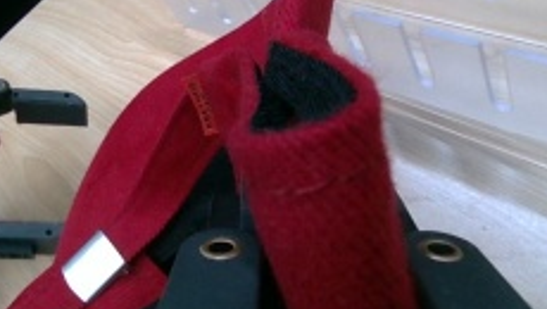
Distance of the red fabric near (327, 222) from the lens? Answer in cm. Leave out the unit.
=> 6.3
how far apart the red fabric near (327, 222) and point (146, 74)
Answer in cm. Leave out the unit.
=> 36.2
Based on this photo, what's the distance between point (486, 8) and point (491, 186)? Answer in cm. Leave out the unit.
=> 10.5
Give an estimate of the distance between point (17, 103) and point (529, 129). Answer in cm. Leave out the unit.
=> 24.3
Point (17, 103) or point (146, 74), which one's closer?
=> point (17, 103)
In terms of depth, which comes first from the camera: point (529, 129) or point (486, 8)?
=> point (529, 129)
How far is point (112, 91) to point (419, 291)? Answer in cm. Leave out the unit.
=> 37.1
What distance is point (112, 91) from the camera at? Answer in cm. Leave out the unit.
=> 40.6
